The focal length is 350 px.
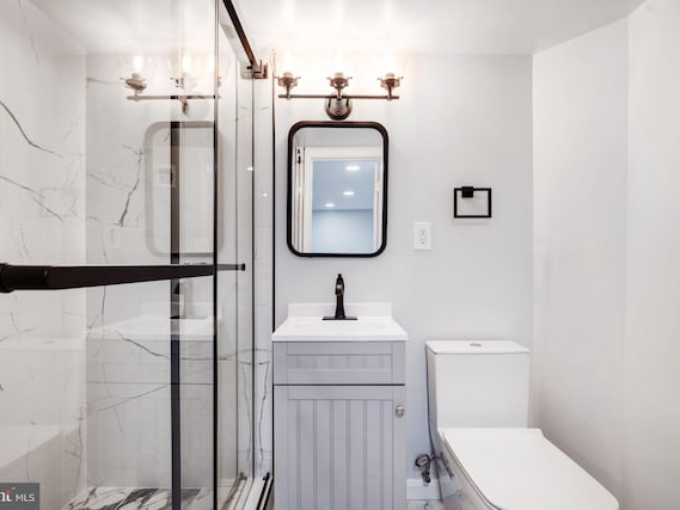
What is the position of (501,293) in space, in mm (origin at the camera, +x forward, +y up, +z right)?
(1781, -194, 817)

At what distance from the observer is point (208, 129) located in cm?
112

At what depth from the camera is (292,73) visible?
5.43ft

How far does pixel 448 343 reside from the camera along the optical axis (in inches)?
66.3

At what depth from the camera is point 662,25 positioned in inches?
54.1

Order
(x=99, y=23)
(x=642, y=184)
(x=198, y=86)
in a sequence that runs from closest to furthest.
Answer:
(x=99, y=23) < (x=198, y=86) < (x=642, y=184)

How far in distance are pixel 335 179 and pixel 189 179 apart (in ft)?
2.82

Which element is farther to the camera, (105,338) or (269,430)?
(269,430)

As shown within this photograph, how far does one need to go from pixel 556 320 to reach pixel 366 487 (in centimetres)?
121

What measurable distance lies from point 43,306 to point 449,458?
143cm

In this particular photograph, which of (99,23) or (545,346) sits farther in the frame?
(545,346)

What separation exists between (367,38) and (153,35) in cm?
115

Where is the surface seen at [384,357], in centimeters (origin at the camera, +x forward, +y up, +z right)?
(136, -40, 17)

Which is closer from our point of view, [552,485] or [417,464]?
[552,485]

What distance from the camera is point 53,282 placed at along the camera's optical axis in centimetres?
45

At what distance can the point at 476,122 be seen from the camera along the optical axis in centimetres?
178

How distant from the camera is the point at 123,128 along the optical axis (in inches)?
26.3

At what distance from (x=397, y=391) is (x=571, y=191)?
1275mm

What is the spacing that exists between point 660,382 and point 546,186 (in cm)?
96

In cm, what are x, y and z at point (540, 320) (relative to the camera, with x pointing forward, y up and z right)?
(181, -34, 103)

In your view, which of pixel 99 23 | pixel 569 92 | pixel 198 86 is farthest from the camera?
pixel 569 92

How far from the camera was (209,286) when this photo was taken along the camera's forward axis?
1.15m

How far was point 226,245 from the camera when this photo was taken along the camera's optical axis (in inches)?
52.3
